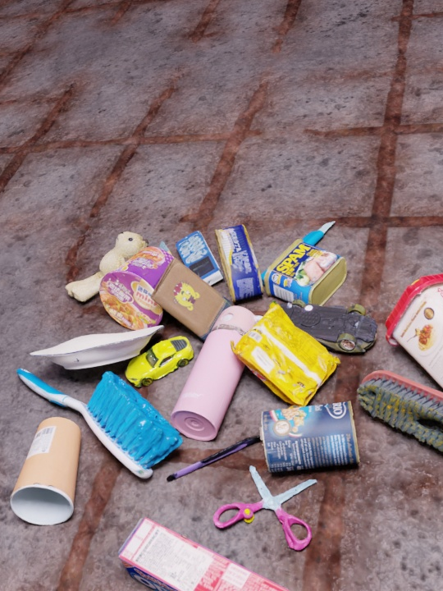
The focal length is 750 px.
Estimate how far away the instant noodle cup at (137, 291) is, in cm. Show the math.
Edges: (146, 247), (145, 328)
True size across the view ≈ 12.6 cm
Apparent size = √((146 - 145)² + (328 - 247)²) = 81 px
Depth = focal length · true size / apparent size = 750 · 12.6 / 81 = 116.7 cm
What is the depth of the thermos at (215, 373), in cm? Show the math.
Edges: (243, 307), (188, 438)
True size across the view ≈ 19.3 cm
Apparent size = √((243 - 188)² + (438 - 307)²) = 142 px
Depth = focal length · true size / apparent size = 750 · 19.3 / 142 = 101.9 cm
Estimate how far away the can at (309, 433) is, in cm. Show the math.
Edges: (260, 439), (355, 428)
True size across the view ≈ 11.5 cm
Apparent size = √((355 - 260)² + (439 - 428)²) = 96 px
Depth = focal length · true size / apparent size = 750 · 11.5 / 96 = 89.8 cm
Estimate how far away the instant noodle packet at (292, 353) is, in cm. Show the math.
Edges: (252, 326), (319, 388)
True size across the view ≈ 12.1 cm
Apparent size = √((319 - 252)² + (388 - 326)²) = 91 px
Depth = focal length · true size / apparent size = 750 · 12.1 / 91 = 99.7 cm
